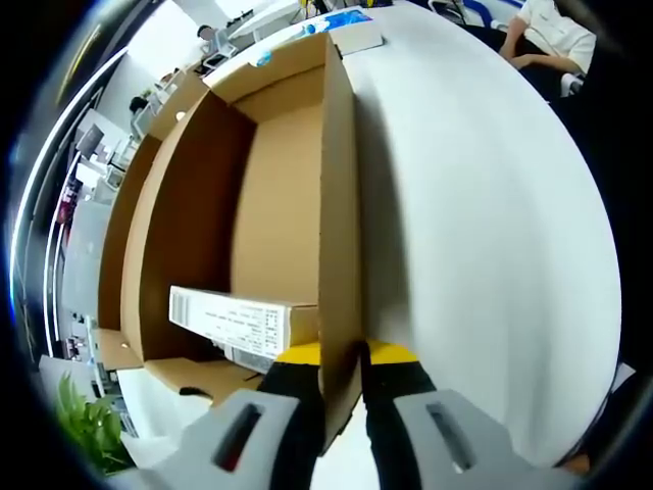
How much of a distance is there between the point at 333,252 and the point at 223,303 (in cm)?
7.7

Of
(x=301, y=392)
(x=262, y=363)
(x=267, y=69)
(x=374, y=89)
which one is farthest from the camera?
(x=374, y=89)

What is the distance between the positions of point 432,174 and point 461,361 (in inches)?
5.98

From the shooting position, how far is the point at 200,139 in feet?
0.571

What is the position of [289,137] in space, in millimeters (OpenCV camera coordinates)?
(-58, -127, 219)

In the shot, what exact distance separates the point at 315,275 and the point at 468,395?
0.159 metres

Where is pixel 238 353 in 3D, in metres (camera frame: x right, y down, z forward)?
(-0.082, 0.084, 0.144)

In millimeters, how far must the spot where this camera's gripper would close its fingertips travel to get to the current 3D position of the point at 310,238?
85

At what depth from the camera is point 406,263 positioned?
154mm

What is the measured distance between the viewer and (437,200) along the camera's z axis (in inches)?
6.21

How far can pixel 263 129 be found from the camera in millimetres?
239

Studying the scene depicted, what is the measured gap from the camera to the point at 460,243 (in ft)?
0.475

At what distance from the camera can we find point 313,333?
0.385 feet

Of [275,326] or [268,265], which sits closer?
[275,326]

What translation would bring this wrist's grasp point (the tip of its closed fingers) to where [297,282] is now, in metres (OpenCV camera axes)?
(-0.033, -0.022, 0.051)

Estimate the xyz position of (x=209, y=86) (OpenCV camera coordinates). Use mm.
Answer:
(-158, -196, 169)

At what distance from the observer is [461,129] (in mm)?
166

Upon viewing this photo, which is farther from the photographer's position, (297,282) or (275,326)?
(297,282)

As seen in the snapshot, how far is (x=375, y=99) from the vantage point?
203 millimetres

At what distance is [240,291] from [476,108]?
1.042 ft

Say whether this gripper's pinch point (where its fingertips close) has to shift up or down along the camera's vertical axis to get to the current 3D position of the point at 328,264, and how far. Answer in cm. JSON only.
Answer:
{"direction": "up", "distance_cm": 4.4}

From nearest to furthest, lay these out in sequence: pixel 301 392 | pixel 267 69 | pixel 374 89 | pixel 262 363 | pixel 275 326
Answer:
pixel 301 392, pixel 275 326, pixel 262 363, pixel 267 69, pixel 374 89

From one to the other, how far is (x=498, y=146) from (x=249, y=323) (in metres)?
0.251

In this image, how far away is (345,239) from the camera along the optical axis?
109 mm

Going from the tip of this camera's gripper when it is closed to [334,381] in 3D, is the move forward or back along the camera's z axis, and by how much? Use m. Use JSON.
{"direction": "back", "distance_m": 0.047}

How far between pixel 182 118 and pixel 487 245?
355mm

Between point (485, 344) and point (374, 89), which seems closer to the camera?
point (485, 344)
